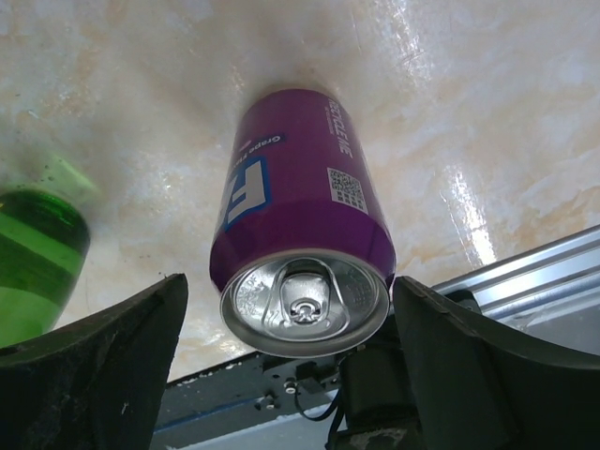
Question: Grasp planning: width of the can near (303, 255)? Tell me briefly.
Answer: About 5.9 cm, judging by the image.

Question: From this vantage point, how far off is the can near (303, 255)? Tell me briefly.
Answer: Its depth is about 10.6 cm.

